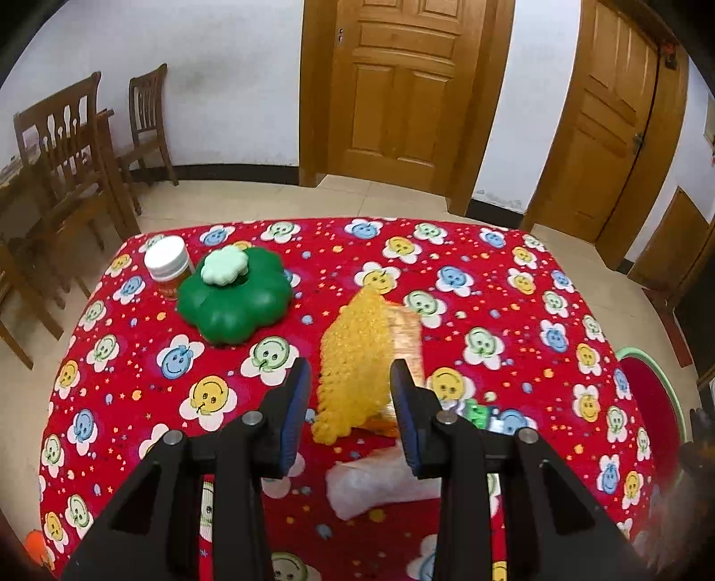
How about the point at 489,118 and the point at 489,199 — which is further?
the point at 489,199

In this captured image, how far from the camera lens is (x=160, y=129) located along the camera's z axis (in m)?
1.208

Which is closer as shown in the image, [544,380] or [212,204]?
[544,380]

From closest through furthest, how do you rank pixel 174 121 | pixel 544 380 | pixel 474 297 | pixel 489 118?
pixel 544 380
pixel 474 297
pixel 489 118
pixel 174 121

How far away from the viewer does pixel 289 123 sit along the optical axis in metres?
1.253

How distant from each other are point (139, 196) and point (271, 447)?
2257 mm

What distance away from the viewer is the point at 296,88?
1.094 meters

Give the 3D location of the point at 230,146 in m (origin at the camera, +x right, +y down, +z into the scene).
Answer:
(-0.767, -0.924, 1.394)

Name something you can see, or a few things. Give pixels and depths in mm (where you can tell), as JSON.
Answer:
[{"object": "white-lidded jar", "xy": [166, 264], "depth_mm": 181}, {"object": "red smiley-flower tablecloth", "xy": [492, 313], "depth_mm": 221}, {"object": "yellow bumpy packet", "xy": [353, 358]}, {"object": "orange wrapper", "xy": [407, 340], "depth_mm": 174}, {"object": "crumpled clear plastic bag", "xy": [376, 483]}, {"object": "green flower-shaped container", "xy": [235, 300], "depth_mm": 184}]

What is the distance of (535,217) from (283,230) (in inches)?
63.29

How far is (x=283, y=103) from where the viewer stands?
45.86 inches

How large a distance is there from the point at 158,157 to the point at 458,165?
202.0cm

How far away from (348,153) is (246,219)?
745 mm

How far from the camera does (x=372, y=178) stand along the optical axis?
1.620 m

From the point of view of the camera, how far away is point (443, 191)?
1555 millimetres

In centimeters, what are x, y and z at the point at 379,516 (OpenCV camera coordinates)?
(1.3, 12.0, 11.3)

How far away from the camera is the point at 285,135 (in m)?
1.313

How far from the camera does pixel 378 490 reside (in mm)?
103
